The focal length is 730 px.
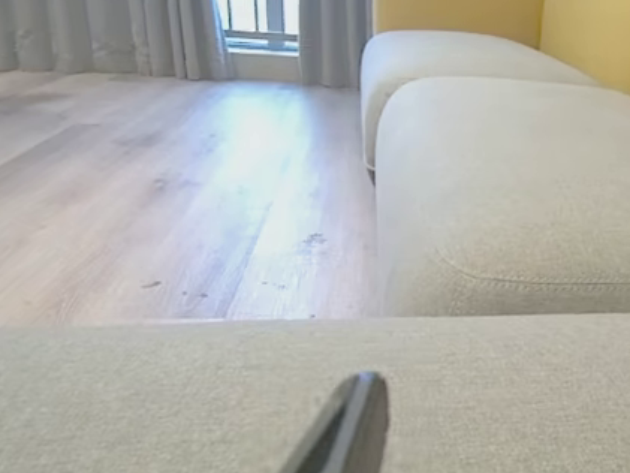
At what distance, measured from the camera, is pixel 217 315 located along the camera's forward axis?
1316 mm

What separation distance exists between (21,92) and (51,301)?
81.68 inches

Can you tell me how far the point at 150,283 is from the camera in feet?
4.755

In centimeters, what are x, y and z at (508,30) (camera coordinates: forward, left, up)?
(269.9, -69.5, 75.6)

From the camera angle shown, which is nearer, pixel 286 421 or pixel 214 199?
pixel 286 421

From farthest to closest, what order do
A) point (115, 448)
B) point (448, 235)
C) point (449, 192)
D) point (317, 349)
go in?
point (449, 192) → point (448, 235) → point (317, 349) → point (115, 448)

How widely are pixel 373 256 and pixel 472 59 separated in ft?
2.125

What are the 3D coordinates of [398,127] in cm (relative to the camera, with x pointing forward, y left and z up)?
(120.5, -13.4, 17.2)

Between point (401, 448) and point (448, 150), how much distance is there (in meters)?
0.687

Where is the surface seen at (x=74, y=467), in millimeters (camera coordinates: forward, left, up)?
(297, 88, -87)

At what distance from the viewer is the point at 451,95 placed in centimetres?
130.2

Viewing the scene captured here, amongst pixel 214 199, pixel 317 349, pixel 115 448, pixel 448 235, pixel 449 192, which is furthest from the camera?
pixel 214 199

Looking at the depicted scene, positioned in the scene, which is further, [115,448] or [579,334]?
[579,334]

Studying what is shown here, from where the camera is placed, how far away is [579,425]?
291 mm

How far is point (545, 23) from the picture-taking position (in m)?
2.589

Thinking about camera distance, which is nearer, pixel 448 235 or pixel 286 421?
pixel 286 421

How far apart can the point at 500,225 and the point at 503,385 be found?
1.138 feet

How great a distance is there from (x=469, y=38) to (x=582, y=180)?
65.48 inches

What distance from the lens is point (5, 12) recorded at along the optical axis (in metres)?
3.747

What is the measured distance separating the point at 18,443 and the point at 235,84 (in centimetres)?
341.5

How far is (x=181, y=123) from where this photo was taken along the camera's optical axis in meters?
2.783

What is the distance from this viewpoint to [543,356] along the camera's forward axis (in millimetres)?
363

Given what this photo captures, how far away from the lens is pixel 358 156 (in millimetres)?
2404
